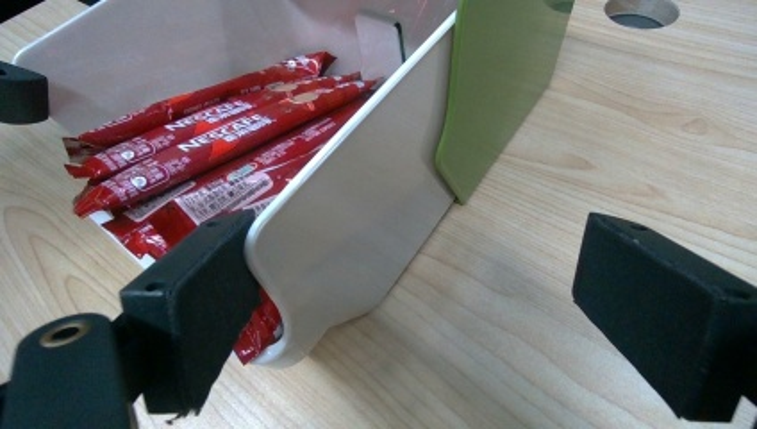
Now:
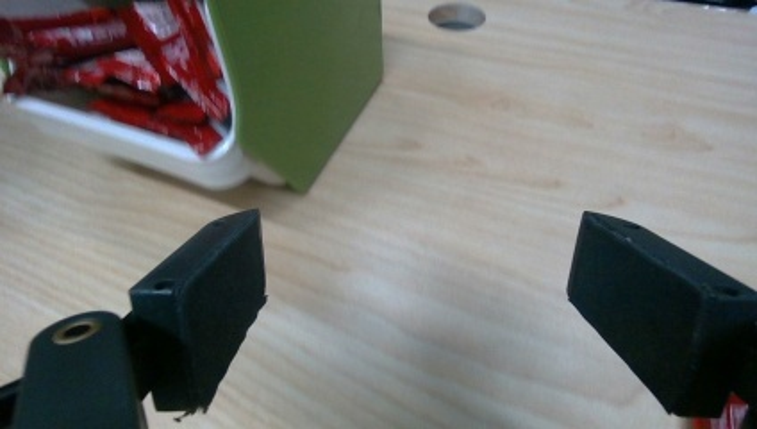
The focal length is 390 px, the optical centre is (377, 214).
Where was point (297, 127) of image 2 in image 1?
[478, 142]
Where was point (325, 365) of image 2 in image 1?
[482, 392]
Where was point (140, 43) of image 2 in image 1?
moved
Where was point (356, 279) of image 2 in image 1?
[516, 307]
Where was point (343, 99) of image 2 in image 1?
[517, 108]
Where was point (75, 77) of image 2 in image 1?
moved
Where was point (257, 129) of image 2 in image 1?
[452, 148]
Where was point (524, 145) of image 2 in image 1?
[723, 181]
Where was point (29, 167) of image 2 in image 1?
hidden
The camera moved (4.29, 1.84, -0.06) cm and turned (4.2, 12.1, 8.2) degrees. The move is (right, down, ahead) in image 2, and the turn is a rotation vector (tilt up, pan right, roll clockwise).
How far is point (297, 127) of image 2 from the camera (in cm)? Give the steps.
Match in image 1: (478, 142)
Lens distortion: small
With the camera's turn undone = (478, 142) rotated by (-4.2, -12.1, -8.2) degrees = (384, 166)
Disparity in x = 384 - 297 = 87 px
Pixels from centre = 384 - 377 = 7 px
Depth = (focal length · move right - pixels from centre · move ahead) / disparity = (390 · 4.29 - 7 · (-0.06)) / 87 = (1673.1 - (-0.42)) / 87 = 1673.52 / 87 = 19.2 cm
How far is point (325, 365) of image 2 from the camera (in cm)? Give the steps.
Match in image 1: (482, 392)
Lens distortion: small
With the camera's turn undone = (482, 392) rotated by (-4.2, -12.1, -8.2) degrees = (425, 409)
Disparity in x = 425 - 325 = 100 px
Pixels from centre = 425 - 377 = 48 px
Depth = (focal length · move right - pixels from centre · move ahead) / disparity = (390 · 4.29 - 48 · (-0.06)) / 100 = (1673.1 - (-2.88)) / 100 = 1675.98 / 100 = 16.8 cm
